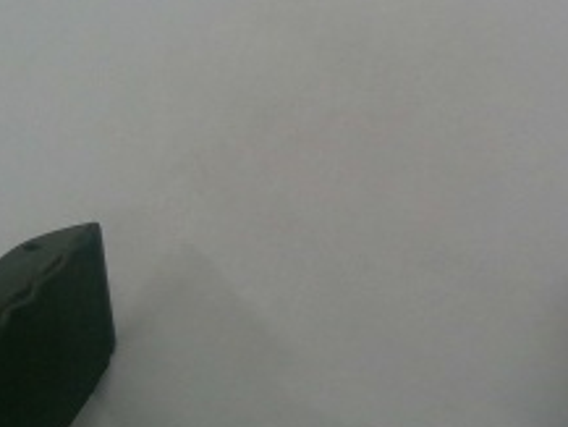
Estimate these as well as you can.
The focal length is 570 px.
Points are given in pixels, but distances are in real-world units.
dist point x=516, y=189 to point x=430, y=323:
1.3 inches
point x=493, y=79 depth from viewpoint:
4.7 inches
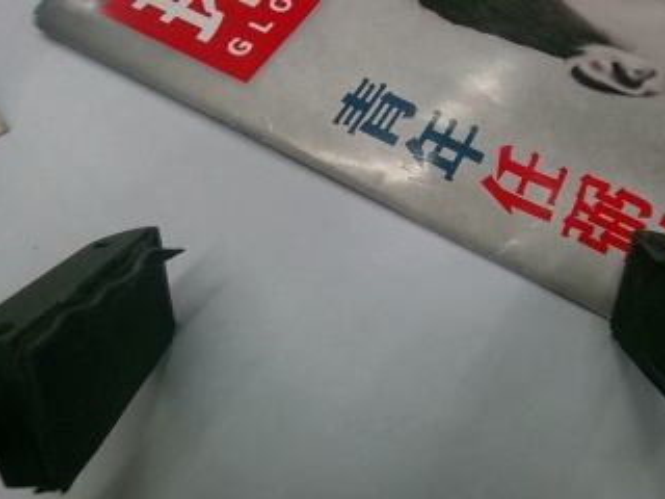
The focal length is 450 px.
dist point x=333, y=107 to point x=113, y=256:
2.6 inches
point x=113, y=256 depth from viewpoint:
2.9 inches
